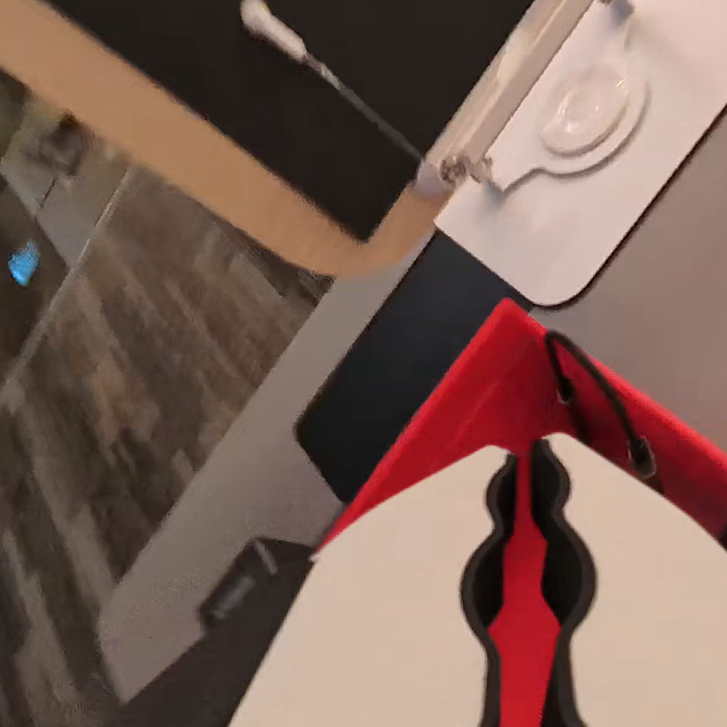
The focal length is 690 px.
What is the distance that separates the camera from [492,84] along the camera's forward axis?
0.32 metres

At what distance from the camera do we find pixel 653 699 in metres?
0.06

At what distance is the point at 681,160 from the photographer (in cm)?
40.0

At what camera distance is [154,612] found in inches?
23.94

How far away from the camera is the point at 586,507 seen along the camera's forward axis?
0.10 metres

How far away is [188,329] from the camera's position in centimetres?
220.9

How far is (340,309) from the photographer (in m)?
0.58
